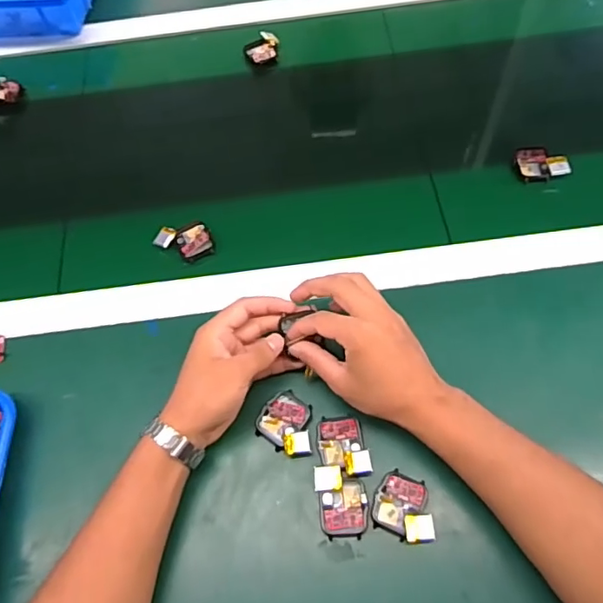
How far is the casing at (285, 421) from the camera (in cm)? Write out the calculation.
Edges: (302, 400), (267, 440)
Real size ≈ 4.7 cm
Size in pixels = √((302 − 267)² + (440 − 400)²) = 53 px
Focal length ≈ 530 px
Depth = focal length × real size ÷ size in pixels = 530 × 4.7 ÷ 53 = 47.0 cm
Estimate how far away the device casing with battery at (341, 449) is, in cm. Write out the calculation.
Edges: (349, 417), (349, 476)
Real size ≈ 5.1 cm
Size in pixels = 476 − 417 = 59 px
Depth = focal length × real size ÷ size in pixels = 530 × 5.1 ÷ 59 = 45.8 cm
